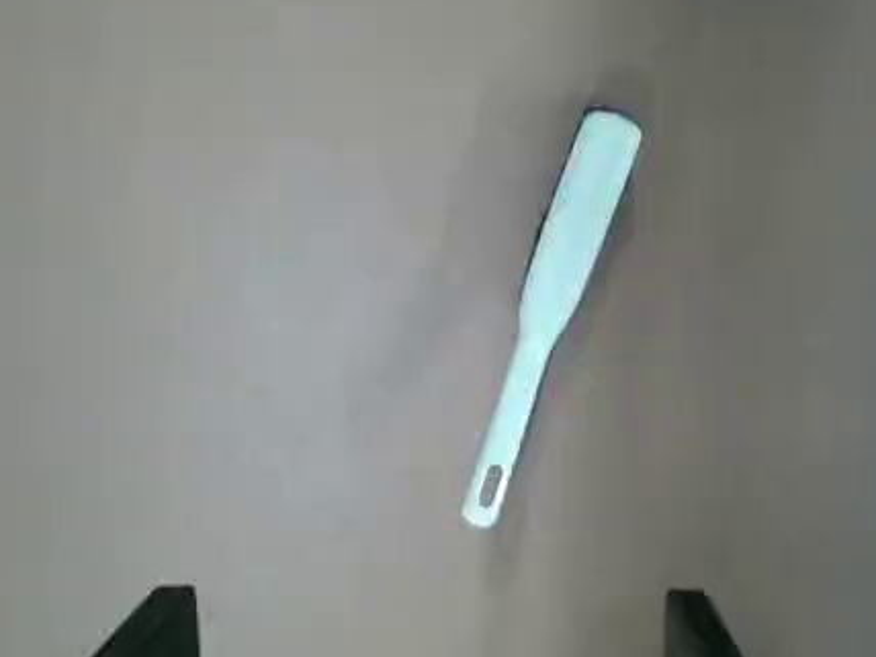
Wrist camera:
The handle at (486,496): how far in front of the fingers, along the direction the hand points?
13.8 inches
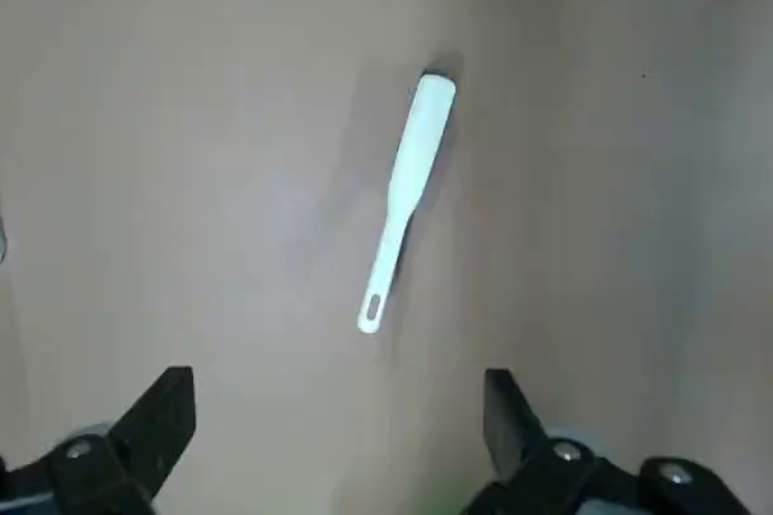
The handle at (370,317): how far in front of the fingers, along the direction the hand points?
14.7 inches
